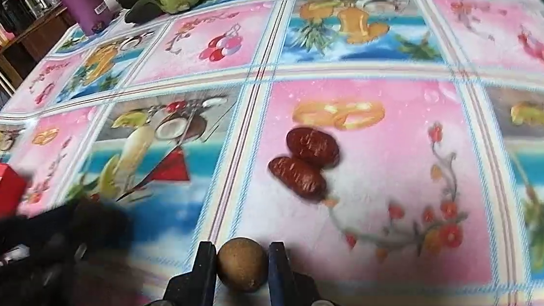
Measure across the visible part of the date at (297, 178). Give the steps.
Actual size ≈ 1.4 cm
Opposite edges: (290, 188), (309, 164)
Size in pixels = sqrt((309 - 290)^2 + (188 - 164)^2) = 31 px
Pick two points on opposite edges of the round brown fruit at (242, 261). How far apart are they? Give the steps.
Actual size ≈ 2.1 cm
Opposite edges: (242, 237), (242, 292)
Size in pixels = 292 - 237 = 55 px
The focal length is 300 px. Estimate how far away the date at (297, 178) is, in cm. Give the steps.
Distance = focal length * actual size / size in pixels = 300 * 1.4 / 31 = 13.5 cm
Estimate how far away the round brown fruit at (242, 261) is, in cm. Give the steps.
Distance = focal length * actual size / size in pixels = 300 * 2.1 / 55 = 11.5 cm
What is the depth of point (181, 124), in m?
0.20
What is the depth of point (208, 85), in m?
0.21
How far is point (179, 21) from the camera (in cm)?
31.3
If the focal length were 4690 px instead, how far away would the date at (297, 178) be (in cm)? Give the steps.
Distance = focal length * actual size / size in pixels = 4690 * 1.4 / 31 = 211.8 cm
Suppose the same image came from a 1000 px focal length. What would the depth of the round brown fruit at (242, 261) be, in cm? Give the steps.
Distance = focal length * actual size / size in pixels = 1000 * 2.1 / 55 = 38.2 cm
